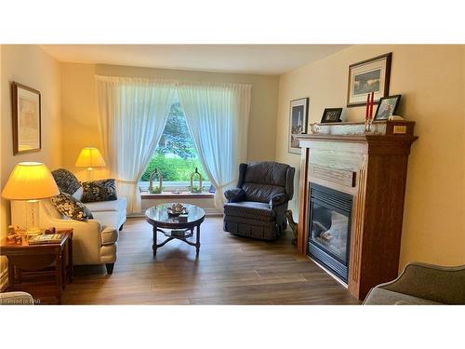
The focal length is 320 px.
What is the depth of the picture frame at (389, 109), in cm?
295.3
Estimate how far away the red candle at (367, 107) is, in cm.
294.1
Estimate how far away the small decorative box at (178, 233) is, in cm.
405.5
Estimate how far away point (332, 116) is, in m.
3.936
